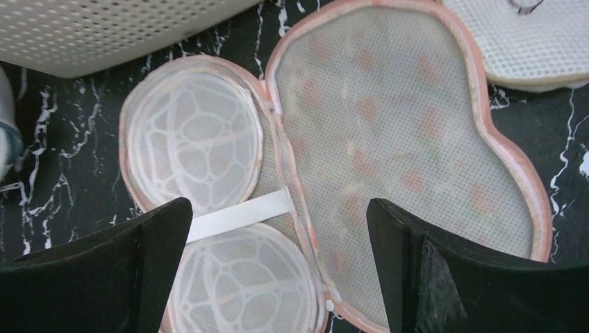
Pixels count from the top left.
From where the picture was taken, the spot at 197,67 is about 29 cm away.
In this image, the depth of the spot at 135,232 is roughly 10 cm.
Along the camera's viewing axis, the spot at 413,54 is 25 cm out.
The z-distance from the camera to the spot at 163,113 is 31 cm.
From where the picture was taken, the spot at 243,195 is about 29 cm away.
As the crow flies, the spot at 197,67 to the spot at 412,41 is 20 cm.
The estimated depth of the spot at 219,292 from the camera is 30 cm.
